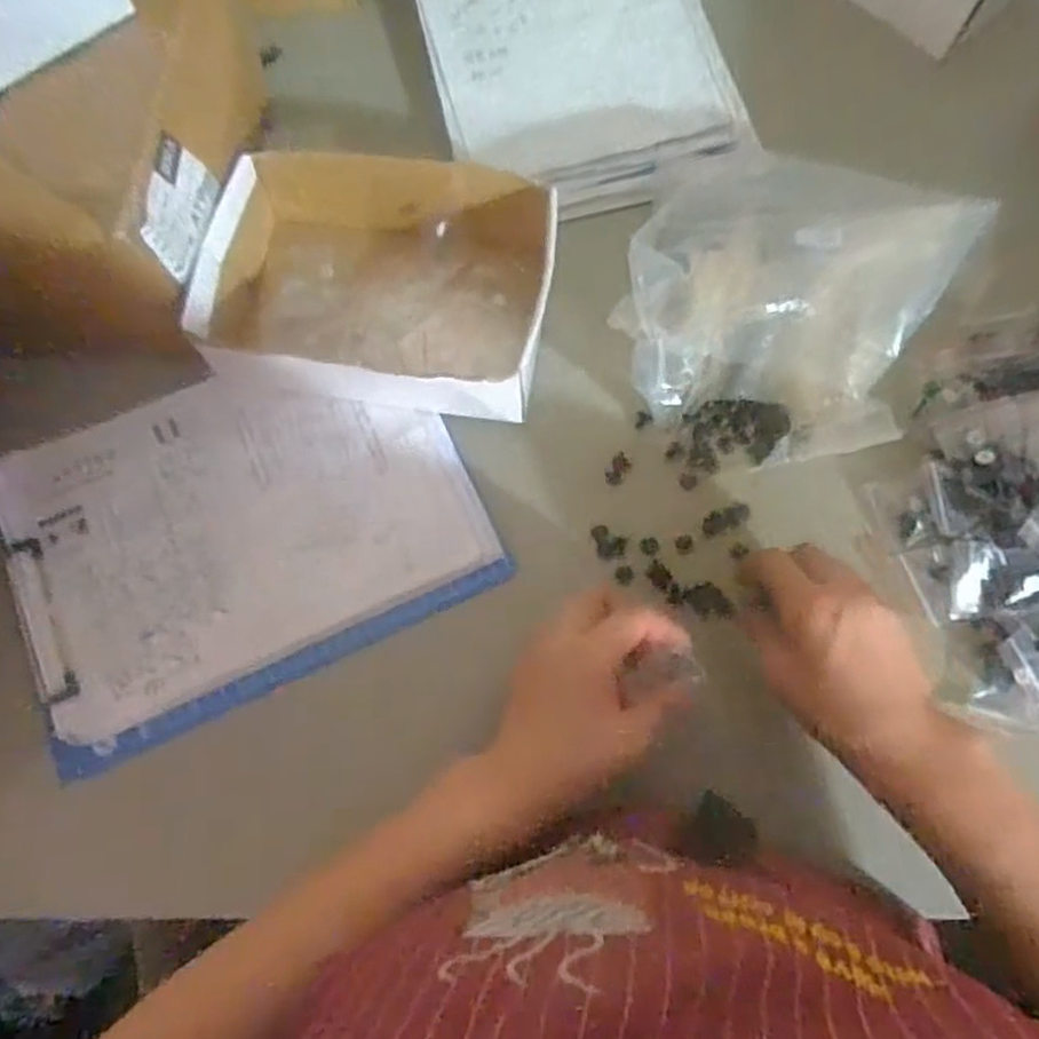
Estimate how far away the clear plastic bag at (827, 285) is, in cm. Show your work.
Endpoints: (632, 235), (932, 312)
Physical size ≈ 20.2 cm
Size in pixels = √((932 - 632)² + (312 - 235)²) = 310 px
Focal length ≈ 760 px
Depth = focal length × physical size / size in pixels = 760 × 20.2 / 310 = 49.5 cm
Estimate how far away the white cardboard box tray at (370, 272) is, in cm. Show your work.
Endpoints: (200, 248), (547, 305)
Physical size ≈ 24.8 cm
Size in pixels = √((547 - 200)² + (305 - 248)²) = 352 px
Depth = focal length × physical size / size in pixels = 760 × 24.8 / 352 = 53.5 cm
